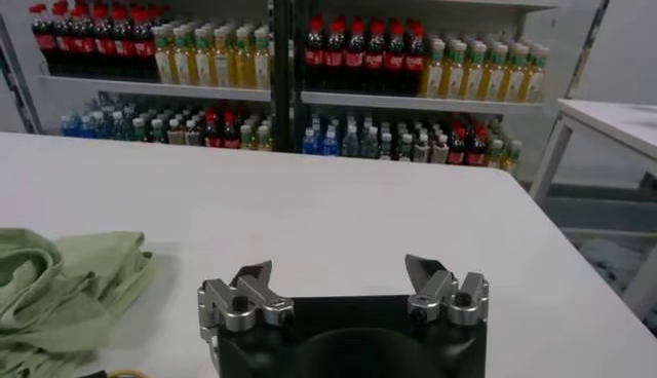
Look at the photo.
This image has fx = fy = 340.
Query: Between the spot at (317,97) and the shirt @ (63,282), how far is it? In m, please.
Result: 1.047 meters
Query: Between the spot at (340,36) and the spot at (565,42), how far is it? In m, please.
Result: 0.755 meters
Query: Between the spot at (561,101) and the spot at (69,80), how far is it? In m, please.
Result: 1.690 meters
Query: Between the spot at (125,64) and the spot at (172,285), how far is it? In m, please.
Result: 1.235 meters
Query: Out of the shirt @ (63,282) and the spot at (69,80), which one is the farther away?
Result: The spot at (69,80)
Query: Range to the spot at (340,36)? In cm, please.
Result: 117.5 centimeters
